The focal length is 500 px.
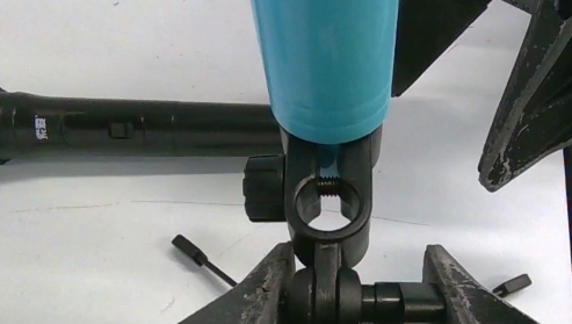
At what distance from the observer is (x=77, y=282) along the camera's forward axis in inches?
12.53

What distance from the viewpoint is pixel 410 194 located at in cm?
32.1

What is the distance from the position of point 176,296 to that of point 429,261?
218 mm

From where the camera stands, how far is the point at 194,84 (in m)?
0.379

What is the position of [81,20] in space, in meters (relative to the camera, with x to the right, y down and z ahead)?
(-0.152, -0.106, 0.416)

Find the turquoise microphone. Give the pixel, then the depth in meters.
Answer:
(321, 19), 0.106 meters

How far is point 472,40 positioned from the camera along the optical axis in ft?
1.227

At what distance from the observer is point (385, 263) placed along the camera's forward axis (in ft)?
0.990

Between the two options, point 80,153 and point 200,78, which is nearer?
point 80,153

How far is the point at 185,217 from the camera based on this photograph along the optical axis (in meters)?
0.331

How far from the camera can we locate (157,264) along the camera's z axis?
318mm

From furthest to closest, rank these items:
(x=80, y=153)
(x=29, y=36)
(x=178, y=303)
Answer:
(x=29, y=36) → (x=80, y=153) → (x=178, y=303)

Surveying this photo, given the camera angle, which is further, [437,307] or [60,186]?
[60,186]

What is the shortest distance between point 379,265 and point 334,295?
0.199 m

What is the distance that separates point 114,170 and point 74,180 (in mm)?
25

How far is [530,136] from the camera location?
7.16 inches

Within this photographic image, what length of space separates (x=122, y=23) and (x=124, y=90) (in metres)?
0.062

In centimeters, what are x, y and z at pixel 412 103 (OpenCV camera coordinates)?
(9.1, -4.2, 35.3)
